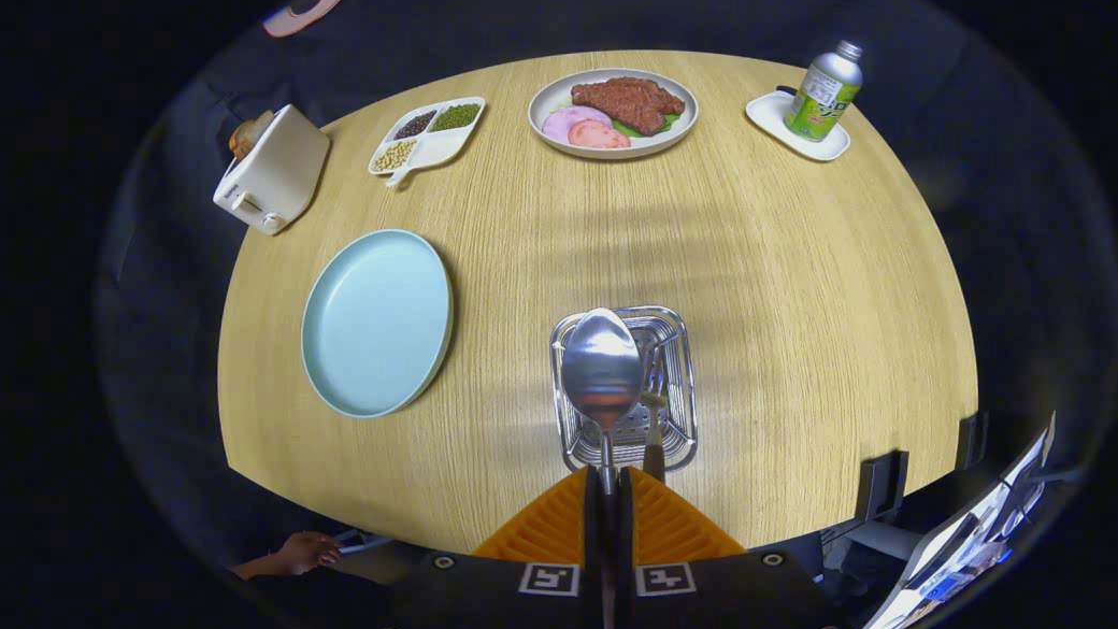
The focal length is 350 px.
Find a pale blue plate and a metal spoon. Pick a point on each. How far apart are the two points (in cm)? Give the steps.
Pale blue plate: at (378, 311), depth ≈ 31.0 cm
Metal spoon: at (603, 370), depth ≈ 14.7 cm
Difference across the image ≈ 24.0 cm
Depth difference = 31.0 − 14.7 = 16.3 cm
Straight-line distance = √(difference across the image² + depth difference²) = √(24.0² + 16.3²) = 29.0 cm
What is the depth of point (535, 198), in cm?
33.8
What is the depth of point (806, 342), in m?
0.29
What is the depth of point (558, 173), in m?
0.34
